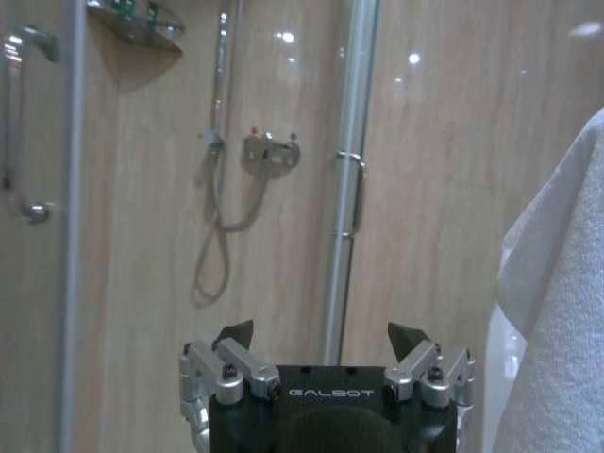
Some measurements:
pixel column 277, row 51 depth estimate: 114.0cm
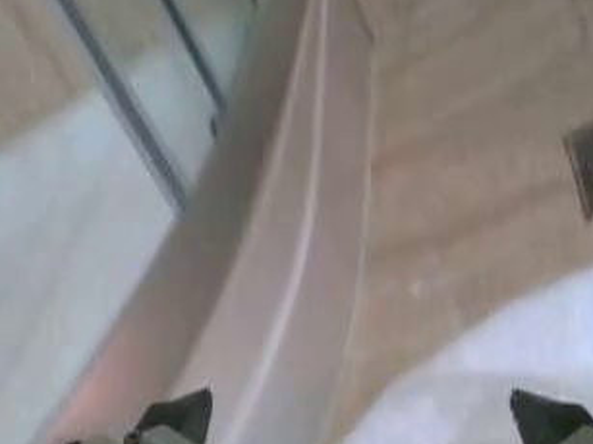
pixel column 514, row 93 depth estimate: 70.8cm
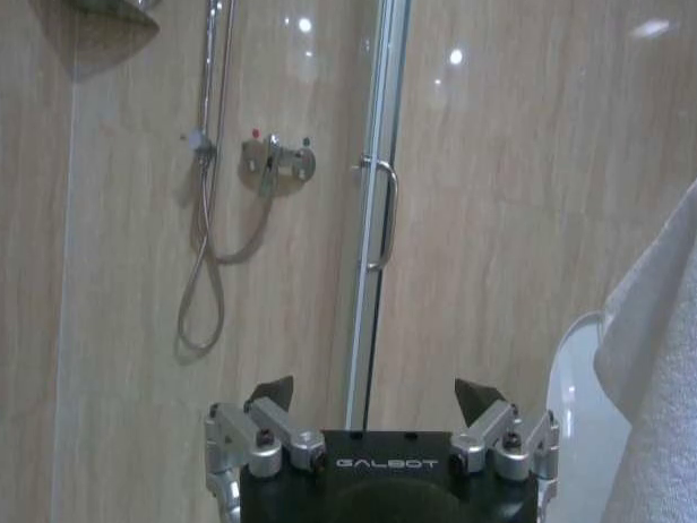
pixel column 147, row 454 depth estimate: 108.9cm
